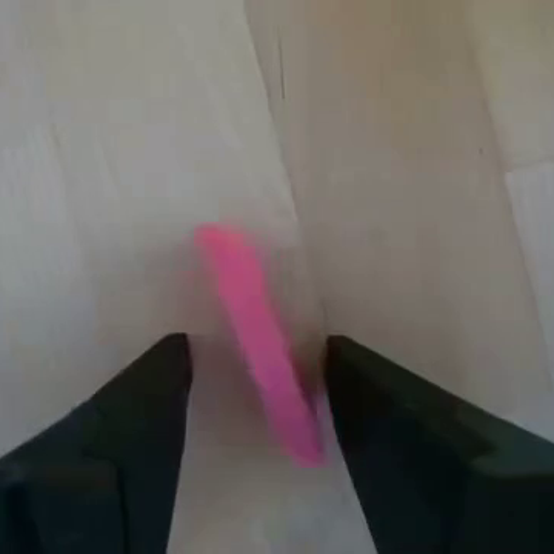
Question: From this vantage point, how far off is the pink eraser? Round it.
Answer: about 4 in

Question: From end to end, how long is the pink eraser? Round it.
Answer: about 2 in

